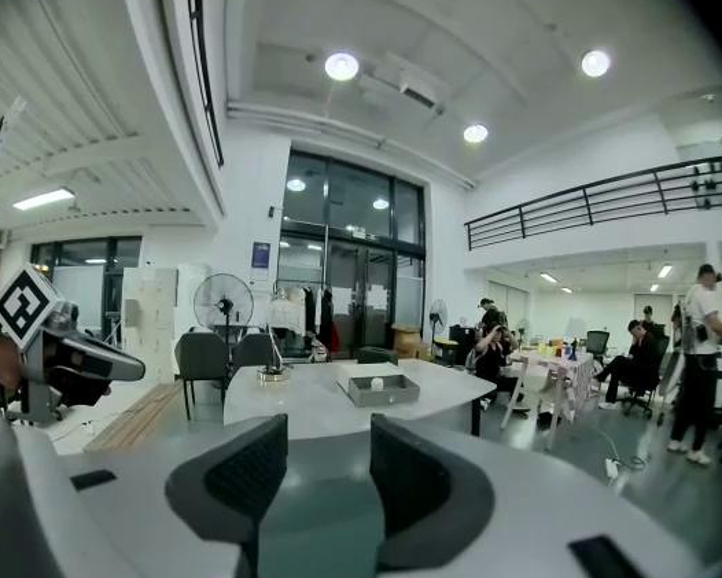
**How much distance separates the camera from pixel column 426, row 337? (in metres)**
4.76

**Pixel column 283, row 136 — depth? (in metres)**
3.61

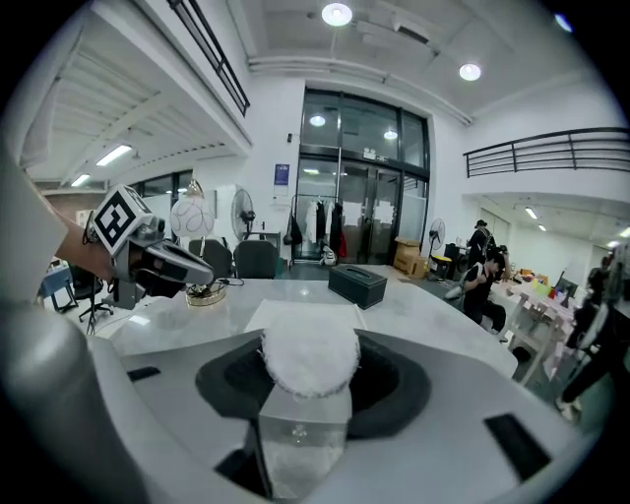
**How much distance separates the camera from pixel column 246, row 157? (in metres)**
2.63

**Pixel column 232, row 189 — depth? (in metres)**
2.51

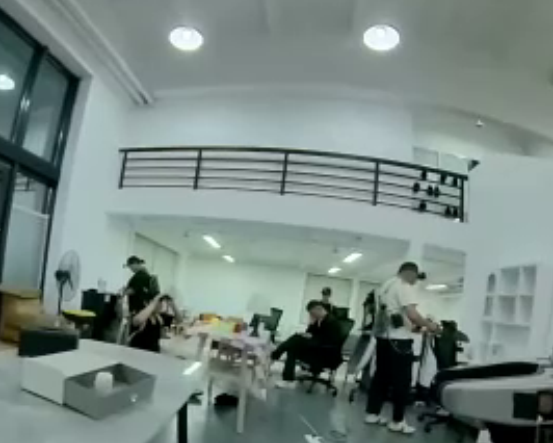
**How much distance separates the camera from pixel column 319, row 223? (in metres)**
5.27

**Pixel column 383, row 437 — depth? (in metres)**
2.46

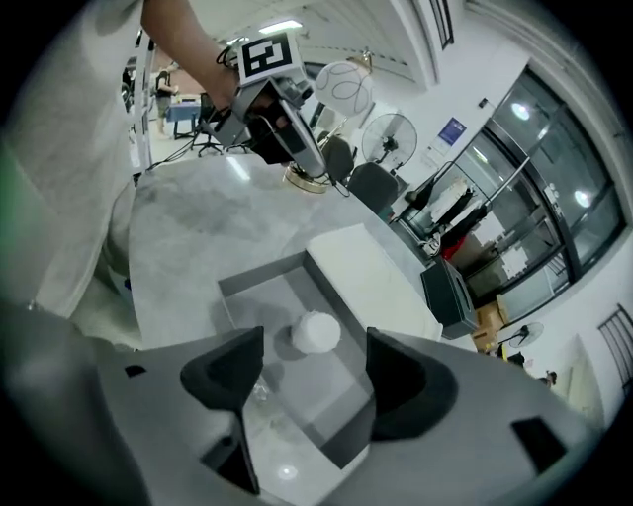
**How much distance separates the camera from pixel column 258, row 287? (in metres)**
0.20

**Pixel column 323, row 371 — depth? (in metres)**
0.17

